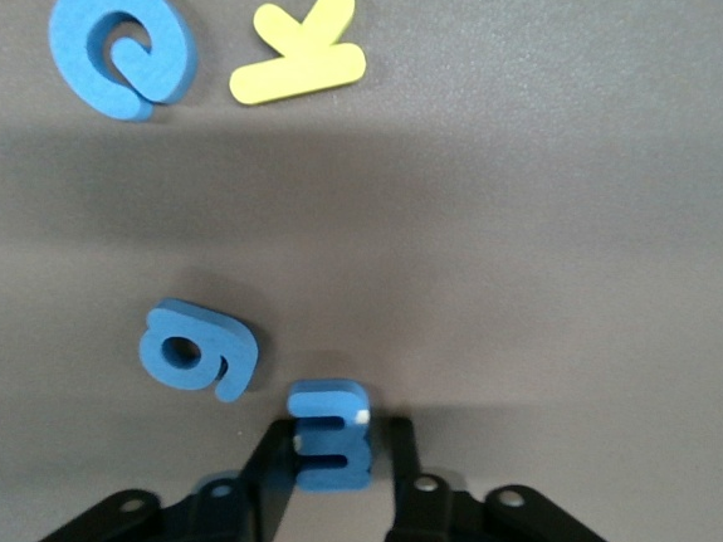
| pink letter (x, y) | not found |
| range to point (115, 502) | 4 inches |
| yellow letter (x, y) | (301, 47) |
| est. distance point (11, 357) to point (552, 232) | 6 inches |
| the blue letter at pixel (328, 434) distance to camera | 6 inches |
